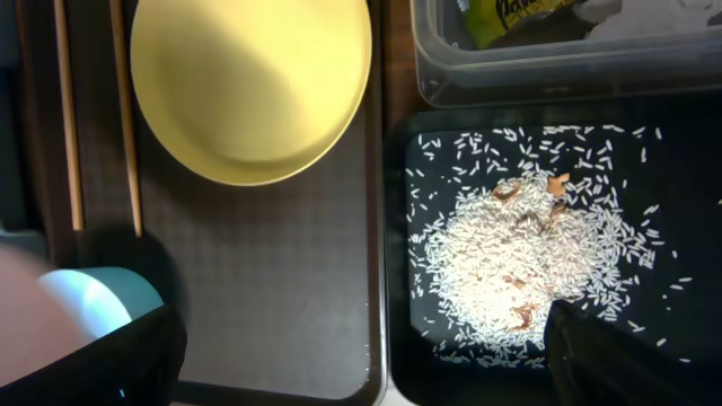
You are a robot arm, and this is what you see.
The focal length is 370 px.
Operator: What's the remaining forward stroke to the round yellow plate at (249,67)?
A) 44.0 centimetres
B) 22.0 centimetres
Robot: B
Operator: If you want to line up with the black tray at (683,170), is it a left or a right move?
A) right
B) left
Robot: A
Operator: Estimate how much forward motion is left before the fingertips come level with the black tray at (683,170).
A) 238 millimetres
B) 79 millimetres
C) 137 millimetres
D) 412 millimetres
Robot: C
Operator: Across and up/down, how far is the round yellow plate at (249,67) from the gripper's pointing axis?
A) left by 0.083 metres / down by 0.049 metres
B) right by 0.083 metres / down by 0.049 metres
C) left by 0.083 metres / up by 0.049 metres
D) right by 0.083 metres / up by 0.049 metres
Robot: C
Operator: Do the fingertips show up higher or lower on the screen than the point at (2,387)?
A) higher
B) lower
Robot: A
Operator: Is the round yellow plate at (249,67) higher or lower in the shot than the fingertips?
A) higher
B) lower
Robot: A
